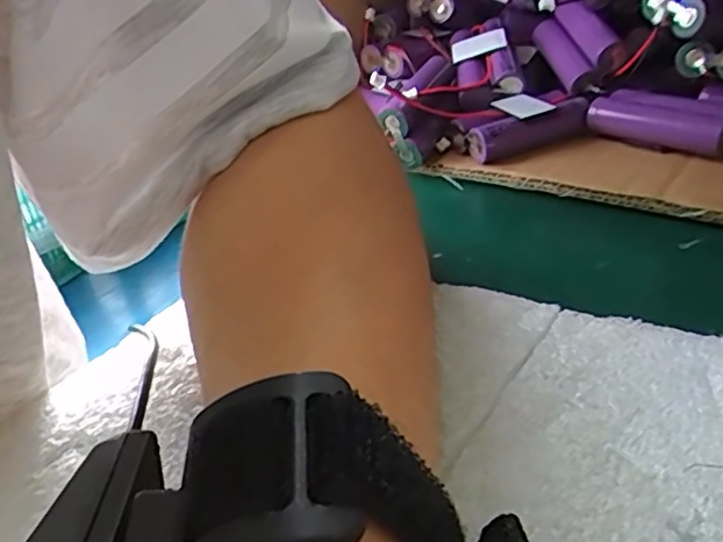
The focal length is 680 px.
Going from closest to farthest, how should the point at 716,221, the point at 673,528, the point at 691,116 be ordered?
1. the point at 673,528
2. the point at 716,221
3. the point at 691,116

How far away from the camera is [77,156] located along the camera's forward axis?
190 mm

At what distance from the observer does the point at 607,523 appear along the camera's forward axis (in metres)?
0.158

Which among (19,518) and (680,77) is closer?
(19,518)

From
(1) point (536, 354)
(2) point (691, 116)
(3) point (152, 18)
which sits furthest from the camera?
(2) point (691, 116)

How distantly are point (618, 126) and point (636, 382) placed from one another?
18.8cm

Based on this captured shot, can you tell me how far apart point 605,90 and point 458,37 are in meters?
0.104

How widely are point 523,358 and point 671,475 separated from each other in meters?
0.055

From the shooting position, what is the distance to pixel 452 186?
0.350m

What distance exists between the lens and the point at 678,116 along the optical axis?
32.6 centimetres

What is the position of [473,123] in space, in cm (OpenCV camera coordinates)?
(5.6, -7.4, 34.1)

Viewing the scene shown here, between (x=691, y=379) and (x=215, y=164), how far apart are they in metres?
0.157

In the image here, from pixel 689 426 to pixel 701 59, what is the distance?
0.221 meters

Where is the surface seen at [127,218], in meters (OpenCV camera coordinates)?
(-0.077, -0.017, 0.223)

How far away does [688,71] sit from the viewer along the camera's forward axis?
345mm

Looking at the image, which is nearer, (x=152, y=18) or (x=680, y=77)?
(x=152, y=18)

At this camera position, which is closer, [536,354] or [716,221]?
[536,354]

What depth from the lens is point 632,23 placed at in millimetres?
363

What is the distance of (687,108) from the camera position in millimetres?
333

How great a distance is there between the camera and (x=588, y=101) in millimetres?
349

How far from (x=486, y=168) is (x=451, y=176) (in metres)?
0.020

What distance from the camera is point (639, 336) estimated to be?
214mm

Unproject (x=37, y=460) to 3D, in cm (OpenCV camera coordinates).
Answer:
(-9.2, 5.3, 19.2)
